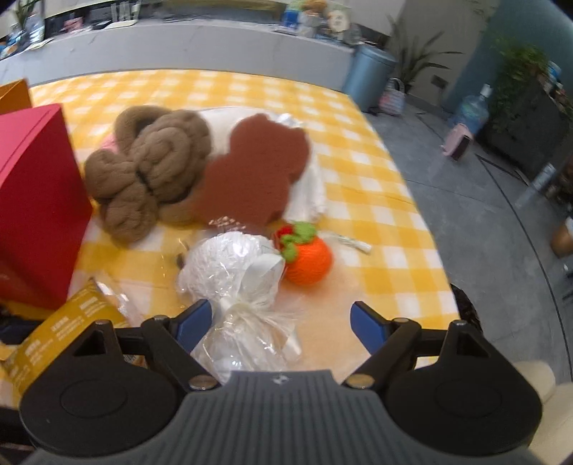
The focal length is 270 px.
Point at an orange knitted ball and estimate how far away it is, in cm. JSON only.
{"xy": [313, 262], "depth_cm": 20.0}
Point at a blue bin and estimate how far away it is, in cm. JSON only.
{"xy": [372, 65], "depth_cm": 121.7}
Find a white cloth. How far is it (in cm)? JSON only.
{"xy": [307, 202], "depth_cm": 25.3}
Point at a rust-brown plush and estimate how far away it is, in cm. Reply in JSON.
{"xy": [245, 184], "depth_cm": 21.6}
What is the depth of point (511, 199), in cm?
152.8
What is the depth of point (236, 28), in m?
1.160
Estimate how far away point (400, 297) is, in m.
0.244
